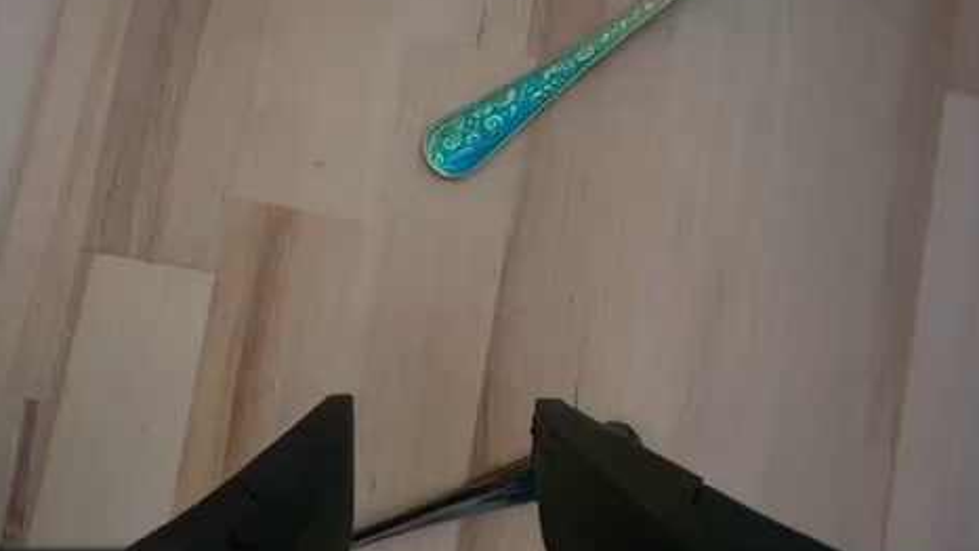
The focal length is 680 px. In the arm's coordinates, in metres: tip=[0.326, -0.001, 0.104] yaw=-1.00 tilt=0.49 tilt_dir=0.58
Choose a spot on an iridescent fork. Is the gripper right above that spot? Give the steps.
Iridescent fork: at (480, 129)
Going straight down, the gripper lands at: (431, 426)
Error right in the picture ≈ 0.016 m
Error up in the picture ≈ 0.098 m
Picture right, in the arm's axes = (cos(yaw), sin(yaw)) = (cos(-1.00), sin(-1.00)) = (0.540, -0.841)
Picture up, in the arm's axes = (-sin(yaw), cos(yaw)) = (0.841, 0.540)
Move = error right × picture right + error up × picture up = 0.016 × (0.540, -0.841) + 0.098 × (0.841, 0.540) = (0.091, 0.039) m
Goal = tip + move = (0.326, -0.001) + (0.091, 0.039) = (0.417, 0.038) m
Distance to move = √(0.091² + 0.039²) = 0.099 m
Lined up (within 0.02 m)? 0.099 ≥ 0.02, so no
